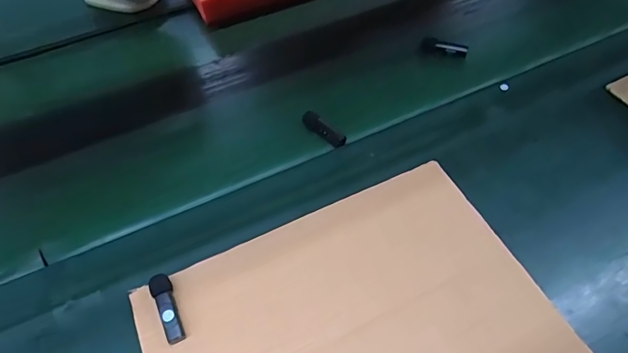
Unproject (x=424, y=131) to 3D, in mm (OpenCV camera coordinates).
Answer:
(132, -54, 522)

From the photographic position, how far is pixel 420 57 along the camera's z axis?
0.67 metres

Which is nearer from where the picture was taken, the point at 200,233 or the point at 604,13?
the point at 200,233

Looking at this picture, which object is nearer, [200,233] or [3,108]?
[200,233]

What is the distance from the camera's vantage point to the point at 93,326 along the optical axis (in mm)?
403

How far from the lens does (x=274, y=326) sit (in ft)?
1.29

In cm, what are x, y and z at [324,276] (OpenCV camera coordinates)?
(1.1, 9.9, 42.8)

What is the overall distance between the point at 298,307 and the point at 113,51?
60.2cm

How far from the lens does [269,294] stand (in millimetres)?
412

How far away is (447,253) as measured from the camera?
1.435 feet

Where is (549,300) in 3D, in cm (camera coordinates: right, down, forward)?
(21.8, 11.5, 40.3)

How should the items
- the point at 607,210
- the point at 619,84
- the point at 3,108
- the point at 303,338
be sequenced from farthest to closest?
the point at 3,108 > the point at 619,84 > the point at 607,210 > the point at 303,338

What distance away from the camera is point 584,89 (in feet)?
1.77

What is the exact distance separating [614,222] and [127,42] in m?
0.77

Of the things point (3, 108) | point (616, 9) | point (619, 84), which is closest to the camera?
point (619, 84)

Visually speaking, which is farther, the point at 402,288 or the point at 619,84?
the point at 619,84

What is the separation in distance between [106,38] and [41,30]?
0.315 feet

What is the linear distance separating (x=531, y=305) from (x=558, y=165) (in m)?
0.17

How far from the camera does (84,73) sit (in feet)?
2.49

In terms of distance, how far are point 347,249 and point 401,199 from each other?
0.280ft

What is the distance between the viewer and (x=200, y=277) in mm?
421

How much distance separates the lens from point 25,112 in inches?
28.80

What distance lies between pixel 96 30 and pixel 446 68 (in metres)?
0.58
